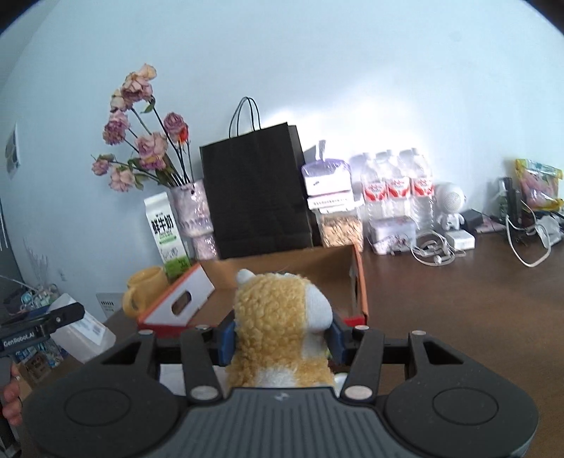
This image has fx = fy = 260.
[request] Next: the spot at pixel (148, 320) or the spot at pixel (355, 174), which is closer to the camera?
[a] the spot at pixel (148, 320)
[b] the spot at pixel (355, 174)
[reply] [a] the spot at pixel (148, 320)
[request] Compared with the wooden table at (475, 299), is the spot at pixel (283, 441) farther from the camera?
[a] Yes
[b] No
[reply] [b] No
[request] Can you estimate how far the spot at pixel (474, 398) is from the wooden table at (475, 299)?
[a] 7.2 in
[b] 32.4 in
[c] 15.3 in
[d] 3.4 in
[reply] [c] 15.3 in
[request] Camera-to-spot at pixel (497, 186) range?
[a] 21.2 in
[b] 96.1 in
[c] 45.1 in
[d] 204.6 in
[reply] [a] 21.2 in
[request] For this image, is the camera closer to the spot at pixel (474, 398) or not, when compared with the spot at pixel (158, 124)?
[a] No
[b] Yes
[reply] [b] Yes
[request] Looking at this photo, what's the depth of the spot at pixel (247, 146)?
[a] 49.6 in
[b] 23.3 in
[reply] [b] 23.3 in
